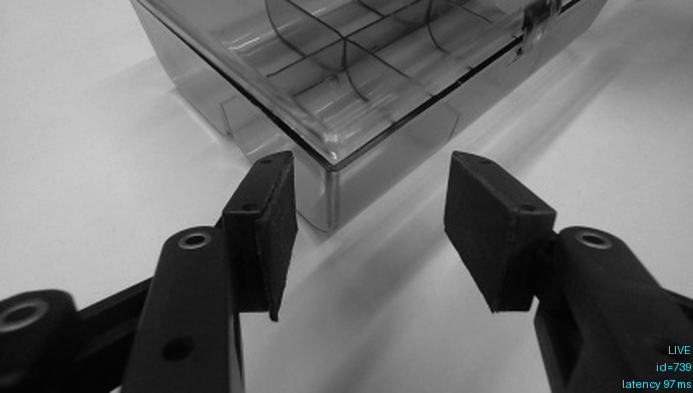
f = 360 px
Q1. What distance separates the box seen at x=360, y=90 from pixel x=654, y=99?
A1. ~146 mm.

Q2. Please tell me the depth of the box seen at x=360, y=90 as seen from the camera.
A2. ~167 mm.

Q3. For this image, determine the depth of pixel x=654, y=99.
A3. ~174 mm.

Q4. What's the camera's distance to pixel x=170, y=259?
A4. ~54 mm.

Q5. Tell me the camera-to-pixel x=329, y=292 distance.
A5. ~117 mm.

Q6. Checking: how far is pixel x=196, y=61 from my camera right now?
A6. ~119 mm.

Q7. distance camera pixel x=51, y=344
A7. ~43 mm.

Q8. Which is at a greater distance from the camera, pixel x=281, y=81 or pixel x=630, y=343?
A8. Pixel x=281, y=81.

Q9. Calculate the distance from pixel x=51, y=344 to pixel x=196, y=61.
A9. ~100 mm.

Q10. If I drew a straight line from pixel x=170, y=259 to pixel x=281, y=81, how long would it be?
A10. ~135 mm.

